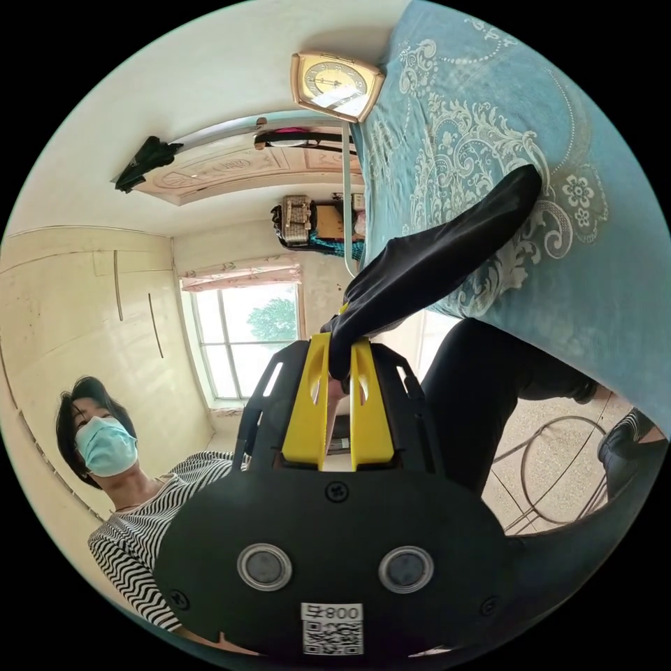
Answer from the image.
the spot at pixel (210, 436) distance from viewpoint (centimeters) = 428
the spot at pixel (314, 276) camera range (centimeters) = 360
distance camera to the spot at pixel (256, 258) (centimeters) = 329
